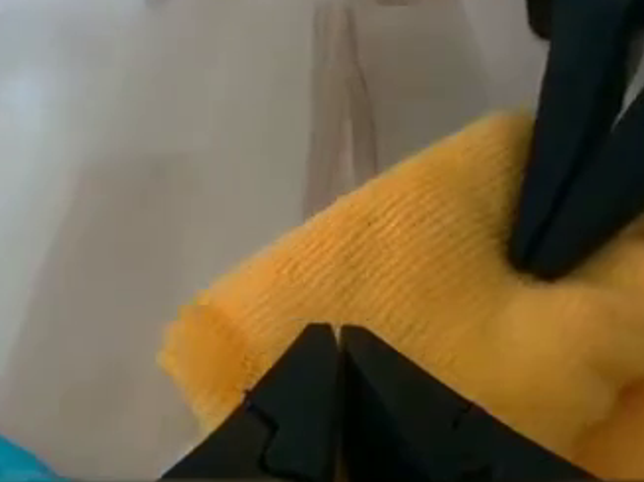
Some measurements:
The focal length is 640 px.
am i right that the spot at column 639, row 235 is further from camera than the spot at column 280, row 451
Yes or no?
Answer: yes
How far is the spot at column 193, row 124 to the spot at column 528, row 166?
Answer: about 122 millimetres
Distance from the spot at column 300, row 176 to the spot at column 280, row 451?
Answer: about 137 millimetres
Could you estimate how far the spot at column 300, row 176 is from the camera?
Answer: about 194 millimetres
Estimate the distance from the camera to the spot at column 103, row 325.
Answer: about 164 millimetres
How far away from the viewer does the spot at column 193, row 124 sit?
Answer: about 218 millimetres
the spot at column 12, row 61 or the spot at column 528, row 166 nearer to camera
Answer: the spot at column 528, row 166
